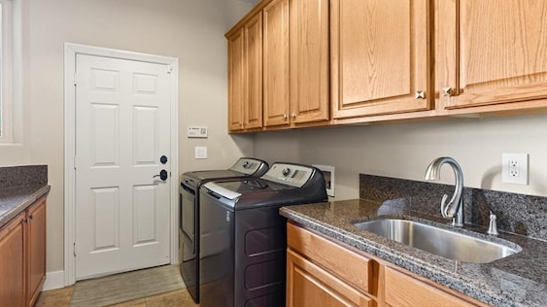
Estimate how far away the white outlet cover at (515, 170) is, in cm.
110.0
